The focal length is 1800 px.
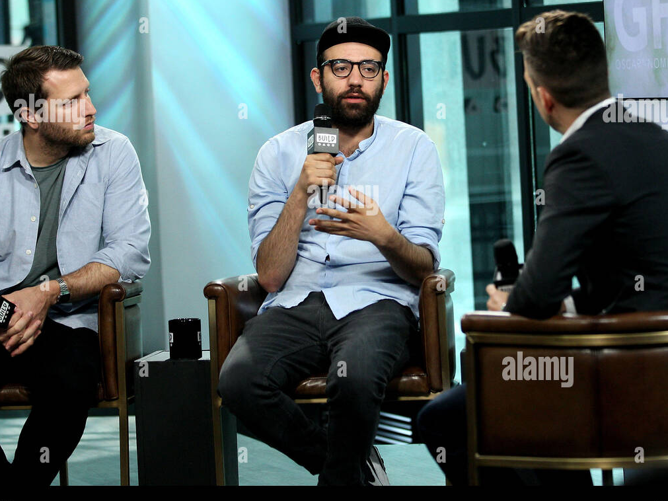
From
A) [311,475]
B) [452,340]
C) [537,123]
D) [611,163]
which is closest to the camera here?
[611,163]

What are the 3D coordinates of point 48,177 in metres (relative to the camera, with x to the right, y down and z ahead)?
(-0.93, -0.24, 5.89)

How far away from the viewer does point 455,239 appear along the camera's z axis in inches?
368

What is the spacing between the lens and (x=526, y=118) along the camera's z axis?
875 centimetres

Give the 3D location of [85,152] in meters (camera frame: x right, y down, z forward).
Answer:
(-0.82, -0.32, 5.92)

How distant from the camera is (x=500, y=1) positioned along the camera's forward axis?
881 centimetres

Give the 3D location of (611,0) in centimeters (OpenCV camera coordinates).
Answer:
(105, -95, 682)

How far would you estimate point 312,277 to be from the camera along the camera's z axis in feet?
18.6

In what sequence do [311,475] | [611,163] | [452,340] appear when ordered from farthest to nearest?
[311,475]
[452,340]
[611,163]

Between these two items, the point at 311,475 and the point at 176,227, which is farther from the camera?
the point at 176,227

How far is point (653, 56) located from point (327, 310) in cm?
204

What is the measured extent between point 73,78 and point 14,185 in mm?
394

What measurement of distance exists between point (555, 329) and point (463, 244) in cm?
554

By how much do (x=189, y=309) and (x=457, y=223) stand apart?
146 centimetres

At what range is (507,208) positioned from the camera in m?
9.10

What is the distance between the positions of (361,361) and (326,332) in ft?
1.63

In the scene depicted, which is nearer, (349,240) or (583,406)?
(583,406)

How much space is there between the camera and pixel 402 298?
553 cm

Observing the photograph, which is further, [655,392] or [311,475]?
[311,475]

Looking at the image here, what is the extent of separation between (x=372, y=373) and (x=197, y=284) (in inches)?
170

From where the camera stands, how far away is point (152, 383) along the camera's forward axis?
5661 millimetres

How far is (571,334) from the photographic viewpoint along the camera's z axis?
378cm
